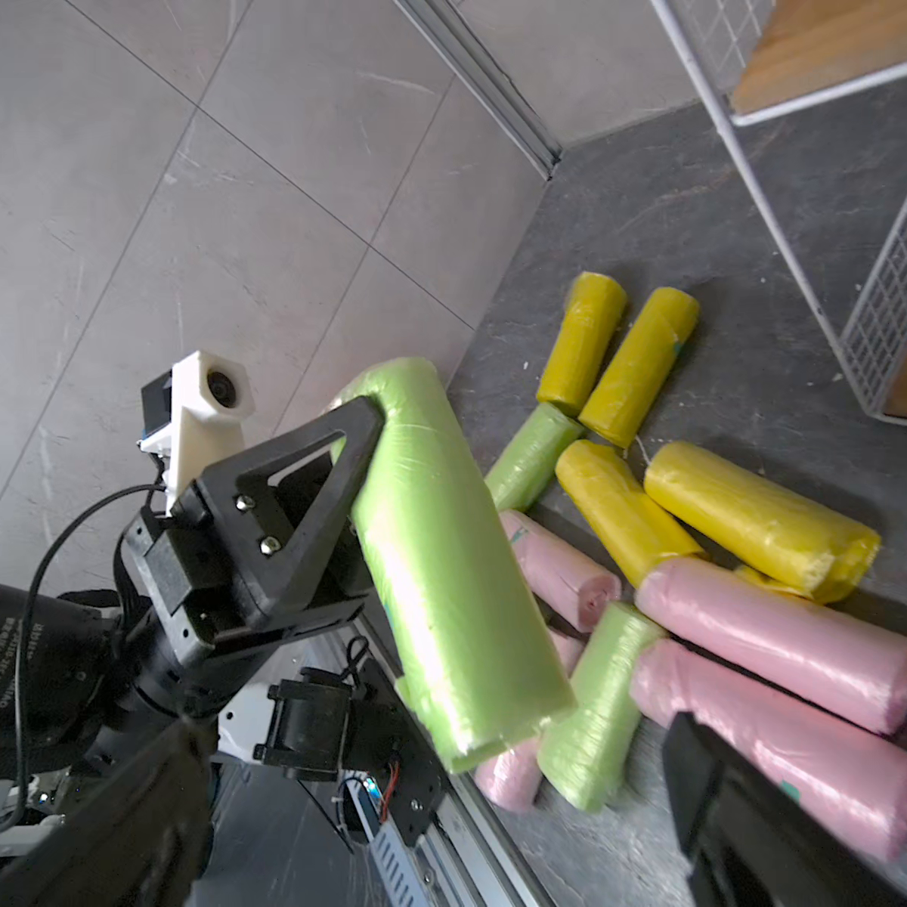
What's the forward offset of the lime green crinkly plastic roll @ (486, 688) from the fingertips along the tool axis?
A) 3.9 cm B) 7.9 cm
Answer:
A
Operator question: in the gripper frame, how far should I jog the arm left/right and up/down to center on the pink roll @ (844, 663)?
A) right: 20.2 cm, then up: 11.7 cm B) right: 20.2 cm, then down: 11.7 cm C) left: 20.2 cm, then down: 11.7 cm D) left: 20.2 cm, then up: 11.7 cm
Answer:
B
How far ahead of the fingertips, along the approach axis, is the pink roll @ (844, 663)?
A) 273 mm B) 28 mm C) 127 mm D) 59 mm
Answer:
C
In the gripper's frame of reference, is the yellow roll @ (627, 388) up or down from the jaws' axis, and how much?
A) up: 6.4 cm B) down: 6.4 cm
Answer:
B
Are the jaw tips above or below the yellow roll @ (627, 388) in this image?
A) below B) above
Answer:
A
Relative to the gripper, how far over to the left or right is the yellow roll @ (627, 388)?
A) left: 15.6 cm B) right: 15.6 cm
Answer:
B
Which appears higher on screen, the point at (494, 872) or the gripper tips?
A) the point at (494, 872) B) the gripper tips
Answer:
B
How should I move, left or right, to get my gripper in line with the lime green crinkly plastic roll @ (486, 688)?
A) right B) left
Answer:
A
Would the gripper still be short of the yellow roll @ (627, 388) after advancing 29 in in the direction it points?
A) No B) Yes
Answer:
A
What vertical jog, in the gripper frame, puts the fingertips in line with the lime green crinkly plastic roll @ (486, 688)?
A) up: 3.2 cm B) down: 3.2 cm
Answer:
B
